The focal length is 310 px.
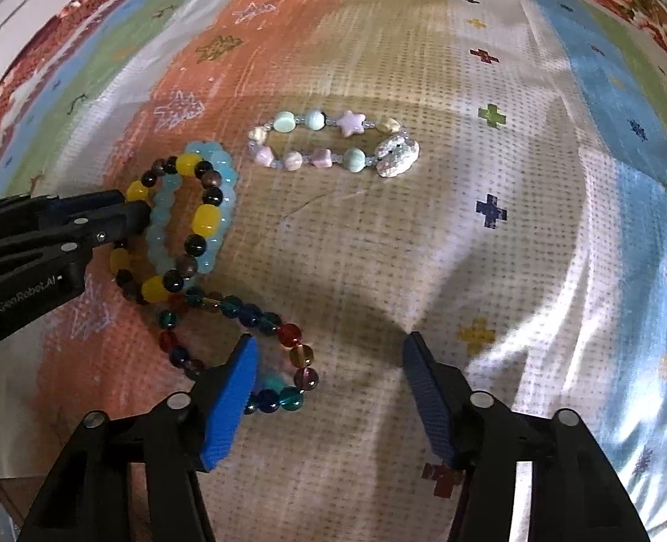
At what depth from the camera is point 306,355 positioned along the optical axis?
11.6cm

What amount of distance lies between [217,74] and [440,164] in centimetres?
15.9

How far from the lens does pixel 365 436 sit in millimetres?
106

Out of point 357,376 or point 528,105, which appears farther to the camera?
point 528,105

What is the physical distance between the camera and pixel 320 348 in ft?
0.385

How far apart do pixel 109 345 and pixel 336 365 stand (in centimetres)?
11.4

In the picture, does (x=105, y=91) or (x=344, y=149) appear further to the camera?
(x=105, y=91)

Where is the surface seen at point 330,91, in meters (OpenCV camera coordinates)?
(-0.002, -0.099, 0.150)

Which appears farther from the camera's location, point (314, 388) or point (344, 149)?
point (344, 149)

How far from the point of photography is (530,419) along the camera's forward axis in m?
0.064

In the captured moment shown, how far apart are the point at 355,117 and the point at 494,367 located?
0.127 meters

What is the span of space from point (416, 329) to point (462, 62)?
164 millimetres

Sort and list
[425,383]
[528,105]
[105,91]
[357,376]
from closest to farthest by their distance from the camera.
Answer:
[425,383] < [357,376] < [528,105] < [105,91]

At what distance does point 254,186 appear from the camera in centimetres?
13.9

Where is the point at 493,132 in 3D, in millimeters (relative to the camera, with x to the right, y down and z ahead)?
(83, -71, 133)

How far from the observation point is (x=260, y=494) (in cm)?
10.0

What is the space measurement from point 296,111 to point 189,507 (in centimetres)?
17.0

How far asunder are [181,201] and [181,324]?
0.204 feet

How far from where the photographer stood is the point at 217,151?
0.144 meters

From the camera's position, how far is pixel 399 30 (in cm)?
16.4

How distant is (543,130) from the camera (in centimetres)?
13.1

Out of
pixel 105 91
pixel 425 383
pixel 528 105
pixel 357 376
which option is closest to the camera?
pixel 425 383

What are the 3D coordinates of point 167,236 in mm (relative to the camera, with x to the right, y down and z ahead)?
(-83, -17, 138)
